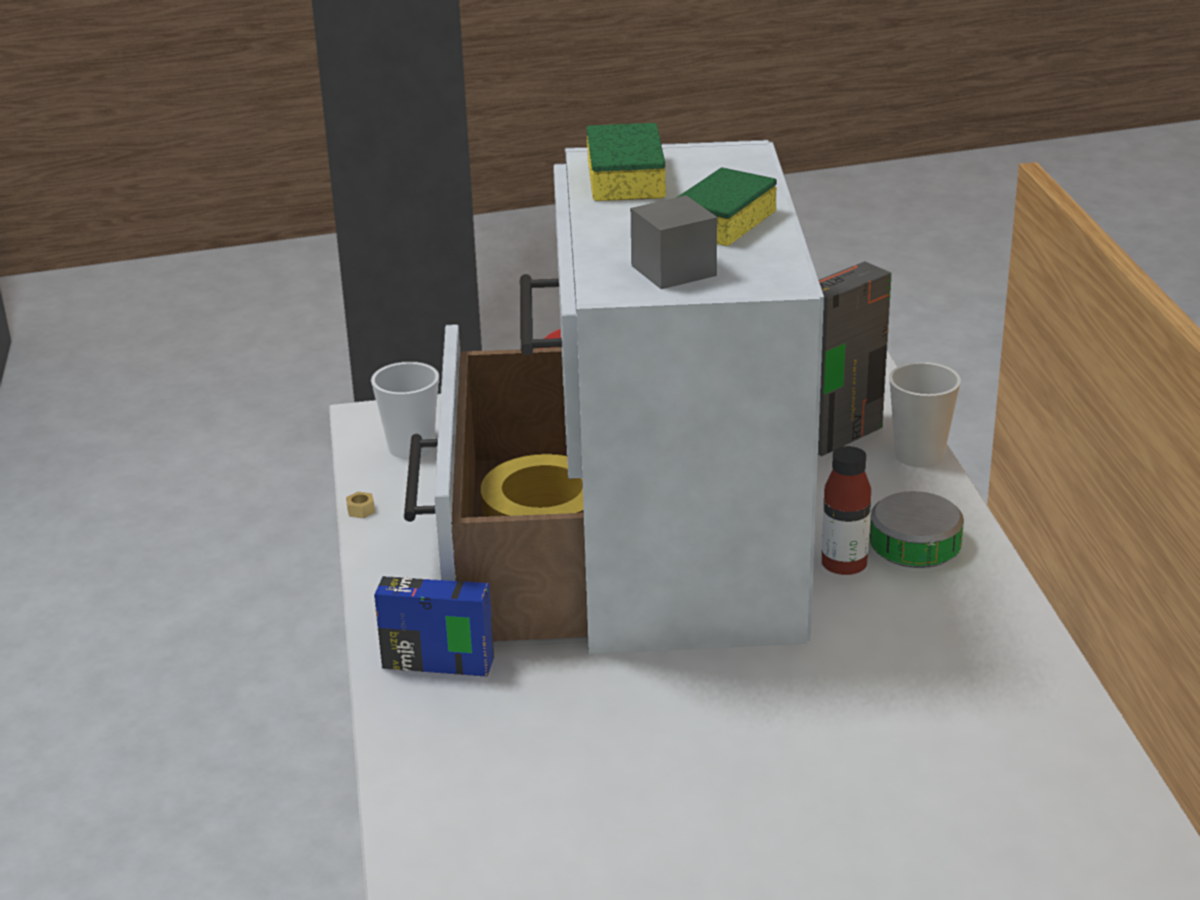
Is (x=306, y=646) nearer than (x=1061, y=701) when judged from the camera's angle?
No

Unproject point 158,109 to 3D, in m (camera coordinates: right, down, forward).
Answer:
(-1.012, -0.780, 4.276)

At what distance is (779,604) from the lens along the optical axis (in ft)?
5.207

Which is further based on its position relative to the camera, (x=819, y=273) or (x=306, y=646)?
(x=819, y=273)

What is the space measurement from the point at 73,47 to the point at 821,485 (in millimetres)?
2865

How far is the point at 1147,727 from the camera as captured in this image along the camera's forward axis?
1.815 m

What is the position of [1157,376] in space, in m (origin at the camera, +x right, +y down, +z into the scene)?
(0.511, -0.067, 1.710)

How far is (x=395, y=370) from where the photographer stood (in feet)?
6.245

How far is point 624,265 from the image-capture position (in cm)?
150.5

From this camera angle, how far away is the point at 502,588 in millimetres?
1584

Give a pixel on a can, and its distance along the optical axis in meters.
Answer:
(916, 529), 1.696 meters

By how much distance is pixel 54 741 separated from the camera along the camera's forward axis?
2884 millimetres

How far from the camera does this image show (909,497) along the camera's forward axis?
5.721 feet

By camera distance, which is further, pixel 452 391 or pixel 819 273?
pixel 819 273

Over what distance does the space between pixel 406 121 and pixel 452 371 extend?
160.6 centimetres

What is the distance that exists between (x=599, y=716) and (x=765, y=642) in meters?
0.170

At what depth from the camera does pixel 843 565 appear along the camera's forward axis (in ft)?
5.554

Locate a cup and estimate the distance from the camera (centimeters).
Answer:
(406, 404), 185.6 centimeters

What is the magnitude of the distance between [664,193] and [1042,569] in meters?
0.710
